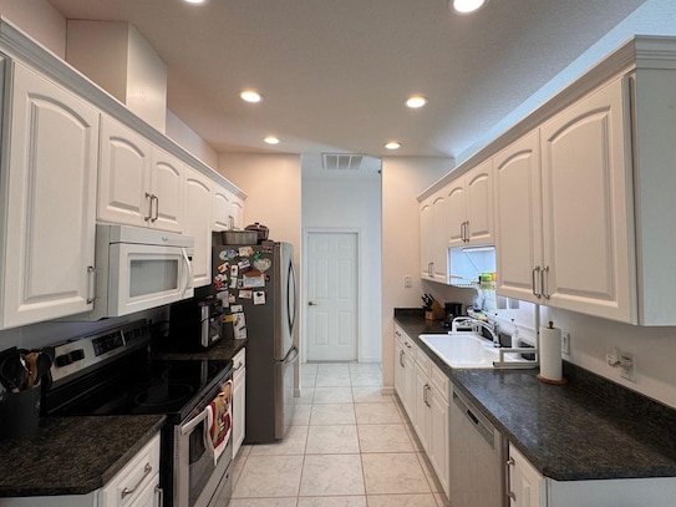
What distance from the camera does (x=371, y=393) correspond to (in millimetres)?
3873

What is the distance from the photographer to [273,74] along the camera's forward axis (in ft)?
6.90

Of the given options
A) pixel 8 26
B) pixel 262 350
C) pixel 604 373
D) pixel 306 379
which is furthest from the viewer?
pixel 306 379

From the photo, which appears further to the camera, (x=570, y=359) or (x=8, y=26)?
(x=570, y=359)

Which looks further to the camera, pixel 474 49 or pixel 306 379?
pixel 306 379

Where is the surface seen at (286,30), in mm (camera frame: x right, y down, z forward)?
(-258, -1145, 1701)

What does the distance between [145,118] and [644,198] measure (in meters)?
2.29

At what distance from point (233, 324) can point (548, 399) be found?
221 centimetres

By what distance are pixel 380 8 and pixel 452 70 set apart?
72 centimetres

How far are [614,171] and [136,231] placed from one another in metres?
1.94

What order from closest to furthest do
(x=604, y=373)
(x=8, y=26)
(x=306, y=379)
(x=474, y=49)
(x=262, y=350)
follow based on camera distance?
(x=8, y=26) → (x=604, y=373) → (x=474, y=49) → (x=262, y=350) → (x=306, y=379)

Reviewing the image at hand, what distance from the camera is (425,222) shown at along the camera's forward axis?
3.62m

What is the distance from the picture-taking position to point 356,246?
16.6 feet

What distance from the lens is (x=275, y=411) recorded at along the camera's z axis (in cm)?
285

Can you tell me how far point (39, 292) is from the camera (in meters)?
1.15

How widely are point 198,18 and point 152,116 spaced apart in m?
0.61

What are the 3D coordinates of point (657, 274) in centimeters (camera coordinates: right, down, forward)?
(107, 7, 109)

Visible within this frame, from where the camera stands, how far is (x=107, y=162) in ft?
4.84

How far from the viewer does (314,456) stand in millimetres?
2651

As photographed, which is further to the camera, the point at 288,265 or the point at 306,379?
the point at 306,379

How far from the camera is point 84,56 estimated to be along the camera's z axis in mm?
1694

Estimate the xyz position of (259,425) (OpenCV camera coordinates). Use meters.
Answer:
(-0.64, 1.43, 2.83)

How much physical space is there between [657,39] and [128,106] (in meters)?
2.22
